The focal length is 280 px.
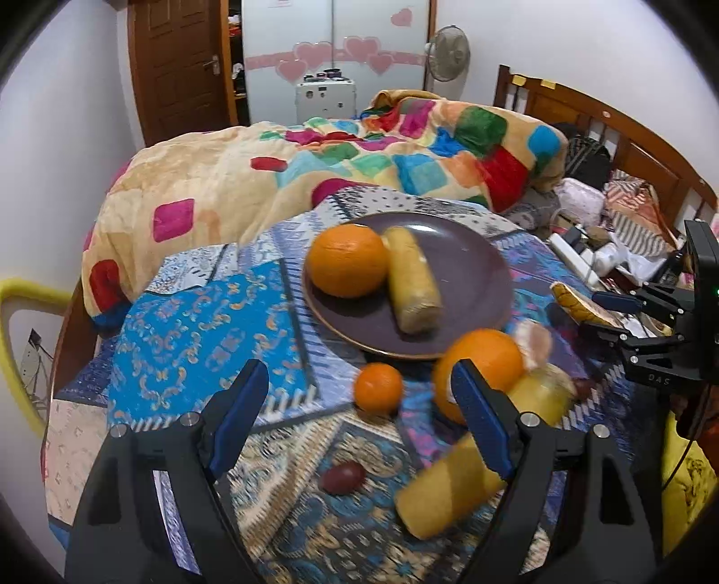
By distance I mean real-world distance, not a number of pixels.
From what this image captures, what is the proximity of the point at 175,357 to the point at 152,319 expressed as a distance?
65mm

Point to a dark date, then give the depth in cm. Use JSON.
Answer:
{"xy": [343, 477], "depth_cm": 12.9}

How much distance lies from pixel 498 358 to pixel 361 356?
0.102 metres

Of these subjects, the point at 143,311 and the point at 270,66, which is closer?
the point at 143,311

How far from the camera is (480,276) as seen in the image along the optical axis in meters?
0.249

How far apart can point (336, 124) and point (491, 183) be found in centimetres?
62.8

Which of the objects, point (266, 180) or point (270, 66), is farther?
point (270, 66)

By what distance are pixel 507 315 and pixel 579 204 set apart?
2.800 feet

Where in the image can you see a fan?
(447,54)

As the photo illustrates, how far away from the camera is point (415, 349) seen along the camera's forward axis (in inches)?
7.32

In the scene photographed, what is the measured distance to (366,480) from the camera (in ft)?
0.445

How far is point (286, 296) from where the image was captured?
244mm

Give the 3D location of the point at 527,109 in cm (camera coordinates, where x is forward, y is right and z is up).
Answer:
(106.9, 92.0, 99.4)

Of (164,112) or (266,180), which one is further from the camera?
(164,112)

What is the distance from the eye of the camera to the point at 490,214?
0.348 m

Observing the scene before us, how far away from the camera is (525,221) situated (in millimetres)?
623

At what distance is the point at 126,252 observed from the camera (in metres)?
0.399

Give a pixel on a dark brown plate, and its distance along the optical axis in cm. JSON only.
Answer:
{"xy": [477, 288], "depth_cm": 24.0}

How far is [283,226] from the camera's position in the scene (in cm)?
40.1

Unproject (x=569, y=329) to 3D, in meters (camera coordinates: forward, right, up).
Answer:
(0.211, 0.205, -0.039)

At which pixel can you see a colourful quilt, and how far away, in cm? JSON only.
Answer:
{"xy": [360, 166], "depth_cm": 53.7}
